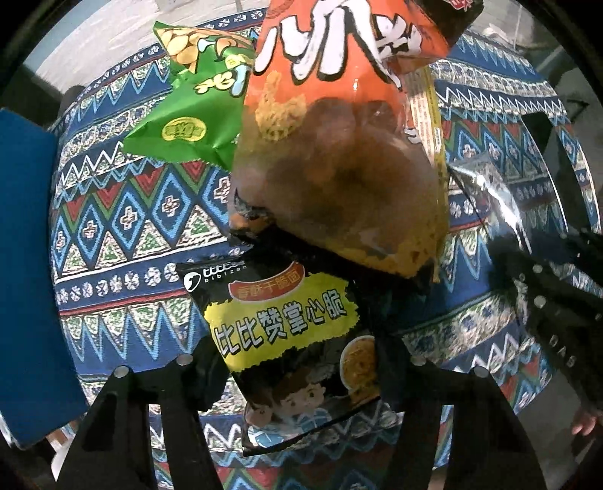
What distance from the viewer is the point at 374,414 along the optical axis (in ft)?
0.300

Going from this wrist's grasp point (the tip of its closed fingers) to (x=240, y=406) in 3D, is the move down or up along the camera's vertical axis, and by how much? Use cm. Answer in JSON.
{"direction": "down", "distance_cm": 4.1}

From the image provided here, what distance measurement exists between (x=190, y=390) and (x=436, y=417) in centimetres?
7.8

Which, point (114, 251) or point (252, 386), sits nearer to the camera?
point (252, 386)

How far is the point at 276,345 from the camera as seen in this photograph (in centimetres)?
8.0

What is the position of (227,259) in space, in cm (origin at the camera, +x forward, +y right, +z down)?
(9.7, -3.2, 0.2)

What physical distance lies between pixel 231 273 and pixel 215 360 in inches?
1.42

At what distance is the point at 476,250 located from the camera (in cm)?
10.0

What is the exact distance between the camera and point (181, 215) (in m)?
0.102

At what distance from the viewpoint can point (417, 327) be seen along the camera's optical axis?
9.8 centimetres

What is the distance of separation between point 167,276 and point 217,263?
0.100 ft

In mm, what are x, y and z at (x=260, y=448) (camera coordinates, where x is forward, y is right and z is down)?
(69, -16, 79)

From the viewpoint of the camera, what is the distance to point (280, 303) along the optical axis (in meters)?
0.085

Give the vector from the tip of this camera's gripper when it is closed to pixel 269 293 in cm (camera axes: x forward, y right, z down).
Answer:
(-4.4, -1.1, -2.0)

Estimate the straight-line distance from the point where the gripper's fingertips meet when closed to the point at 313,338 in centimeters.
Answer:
4.9

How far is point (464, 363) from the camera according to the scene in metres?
0.093

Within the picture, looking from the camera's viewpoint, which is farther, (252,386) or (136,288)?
(136,288)

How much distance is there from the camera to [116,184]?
101mm

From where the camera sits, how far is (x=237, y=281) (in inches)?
3.51

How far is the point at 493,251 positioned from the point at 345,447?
0.448ft

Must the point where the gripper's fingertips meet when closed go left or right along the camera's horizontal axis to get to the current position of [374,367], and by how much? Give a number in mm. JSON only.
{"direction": "right", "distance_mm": 31}

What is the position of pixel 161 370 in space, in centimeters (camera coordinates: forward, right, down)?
(6.6, -5.1, 4.3)

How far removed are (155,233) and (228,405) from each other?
0.095 metres

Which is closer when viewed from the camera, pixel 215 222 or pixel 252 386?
pixel 252 386

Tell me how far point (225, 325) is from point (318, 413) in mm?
51
